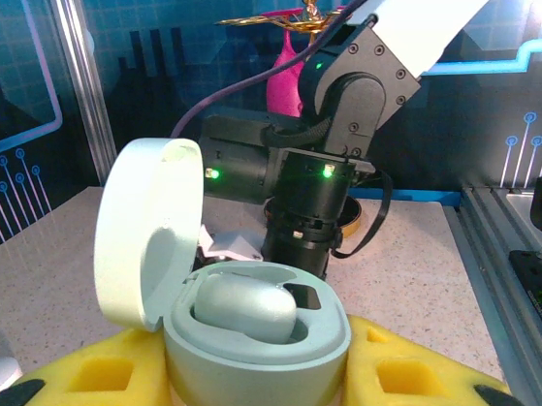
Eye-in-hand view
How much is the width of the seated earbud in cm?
1.1cm.
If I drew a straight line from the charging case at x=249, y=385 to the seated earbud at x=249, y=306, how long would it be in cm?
1.5cm.
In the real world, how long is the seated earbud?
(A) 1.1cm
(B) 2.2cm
B
